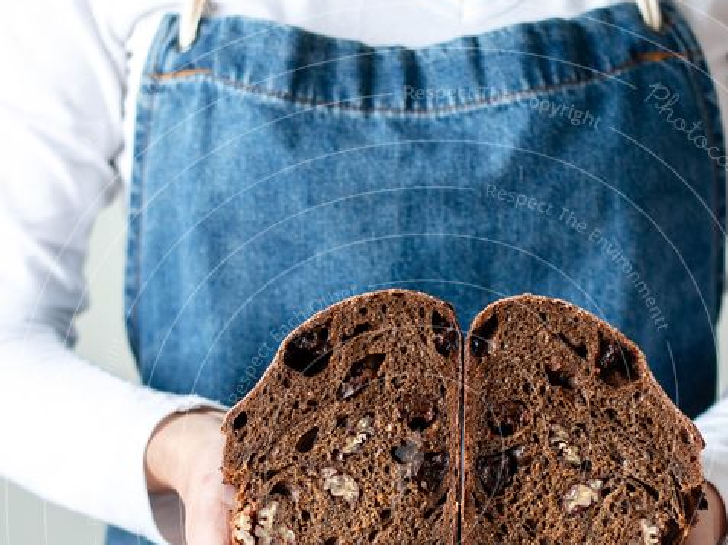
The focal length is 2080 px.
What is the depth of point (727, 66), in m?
1.249
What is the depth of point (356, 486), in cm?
96.6
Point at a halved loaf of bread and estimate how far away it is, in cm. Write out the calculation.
Pixel: (484, 486)
Opposite edges: (223, 467), (695, 513)
Span in the image = sqrt((695 - 223)^2 + (513 - 467)^2) = 474 px
Actual span: about 22.0 cm
Depth = focal length * actual span / span in the image = 2080 * 22.0 / 474 = 96.5 cm
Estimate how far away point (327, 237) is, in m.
1.118
